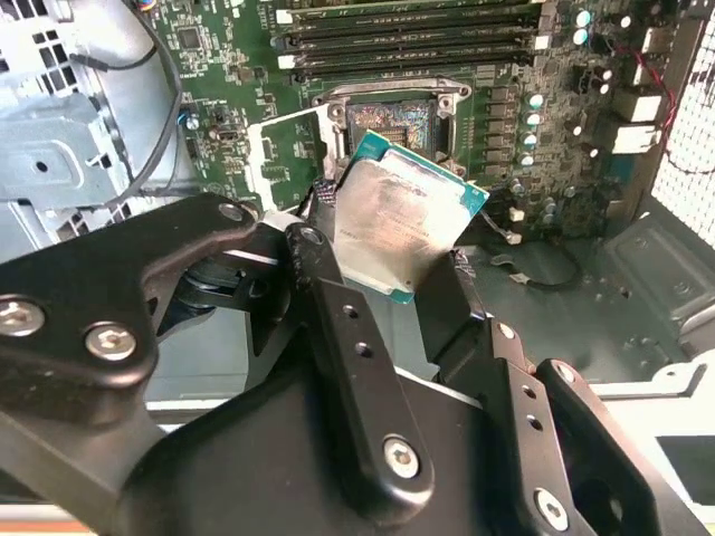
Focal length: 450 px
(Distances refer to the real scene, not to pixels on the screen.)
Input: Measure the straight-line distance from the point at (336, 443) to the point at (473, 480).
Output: 1.0 inches
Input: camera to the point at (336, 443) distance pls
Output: 2.6 inches
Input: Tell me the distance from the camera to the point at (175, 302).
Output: 3.9 inches
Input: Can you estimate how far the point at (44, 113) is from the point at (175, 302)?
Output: 7.6 inches
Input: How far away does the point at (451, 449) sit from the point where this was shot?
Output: 3.0 inches
